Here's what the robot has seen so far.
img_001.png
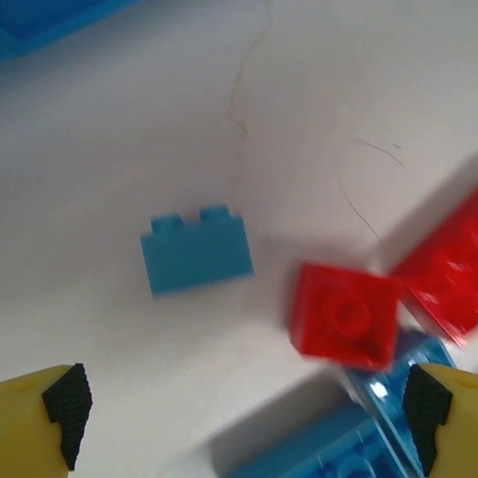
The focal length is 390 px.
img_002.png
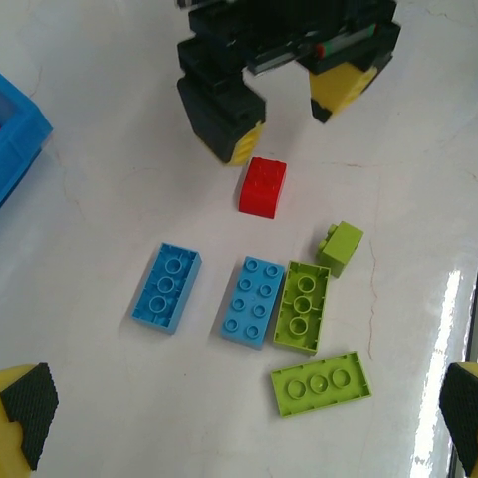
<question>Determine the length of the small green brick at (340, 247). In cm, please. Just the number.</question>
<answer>3.6</answer>
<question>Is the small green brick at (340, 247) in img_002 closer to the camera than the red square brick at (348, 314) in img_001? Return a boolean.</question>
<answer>False</answer>
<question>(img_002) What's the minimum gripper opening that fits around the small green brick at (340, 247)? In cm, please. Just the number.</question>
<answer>2.5</answer>
